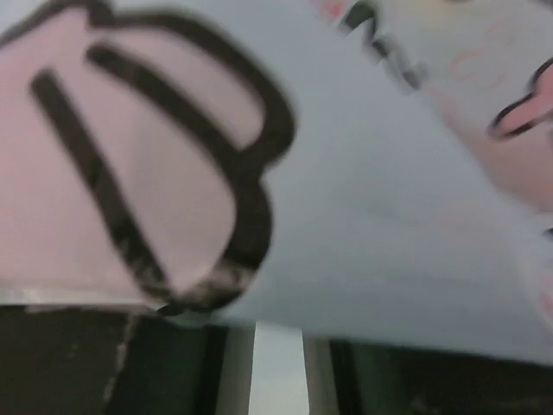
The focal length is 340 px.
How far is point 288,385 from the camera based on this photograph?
241mm

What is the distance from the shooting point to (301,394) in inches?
9.47
